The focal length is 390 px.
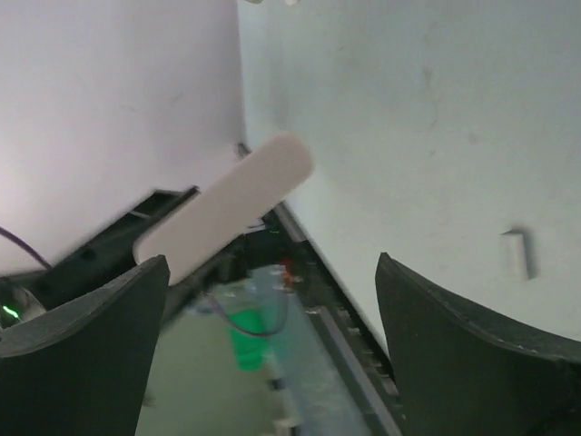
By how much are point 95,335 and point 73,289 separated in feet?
0.547

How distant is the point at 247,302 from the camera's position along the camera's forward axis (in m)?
1.084

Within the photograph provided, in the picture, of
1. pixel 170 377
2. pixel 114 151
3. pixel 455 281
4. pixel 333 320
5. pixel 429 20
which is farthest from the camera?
pixel 170 377

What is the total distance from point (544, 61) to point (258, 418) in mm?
1737

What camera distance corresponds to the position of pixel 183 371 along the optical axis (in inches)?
52.92

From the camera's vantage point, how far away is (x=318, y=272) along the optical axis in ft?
1.788

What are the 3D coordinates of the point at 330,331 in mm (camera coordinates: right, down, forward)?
(55, 156, 543)

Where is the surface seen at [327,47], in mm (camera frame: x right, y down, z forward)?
(36, -168, 388)

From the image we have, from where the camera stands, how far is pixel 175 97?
2.532 feet

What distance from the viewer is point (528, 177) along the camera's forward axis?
20.9 centimetres

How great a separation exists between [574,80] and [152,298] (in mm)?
199

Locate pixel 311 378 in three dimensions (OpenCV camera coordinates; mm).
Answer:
(38, 288, 704)

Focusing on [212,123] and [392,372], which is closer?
[392,372]

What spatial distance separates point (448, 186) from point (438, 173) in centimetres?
1.2

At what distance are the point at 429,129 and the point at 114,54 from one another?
631 mm

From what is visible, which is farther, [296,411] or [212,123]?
[296,411]

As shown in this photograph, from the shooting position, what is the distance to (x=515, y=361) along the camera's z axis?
6.4 cm

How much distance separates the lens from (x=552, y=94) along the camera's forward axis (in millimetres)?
187

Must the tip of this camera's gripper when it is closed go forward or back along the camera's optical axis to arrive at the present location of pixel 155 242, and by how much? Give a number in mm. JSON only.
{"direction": "forward", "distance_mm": 44}

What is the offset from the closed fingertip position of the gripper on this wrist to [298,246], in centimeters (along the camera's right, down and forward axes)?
(1.8, 2.6, 43.6)

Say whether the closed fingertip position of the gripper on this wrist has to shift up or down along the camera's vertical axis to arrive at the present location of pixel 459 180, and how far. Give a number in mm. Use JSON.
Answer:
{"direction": "up", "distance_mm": 41}

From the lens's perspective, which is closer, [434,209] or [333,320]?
[434,209]

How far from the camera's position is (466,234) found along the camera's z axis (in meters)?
0.262

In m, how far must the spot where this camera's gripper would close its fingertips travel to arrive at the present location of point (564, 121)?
0.152

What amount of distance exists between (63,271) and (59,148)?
626mm

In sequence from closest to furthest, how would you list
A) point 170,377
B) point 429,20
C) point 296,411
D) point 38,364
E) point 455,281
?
point 38,364, point 429,20, point 455,281, point 296,411, point 170,377

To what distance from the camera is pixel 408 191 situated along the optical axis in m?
0.311
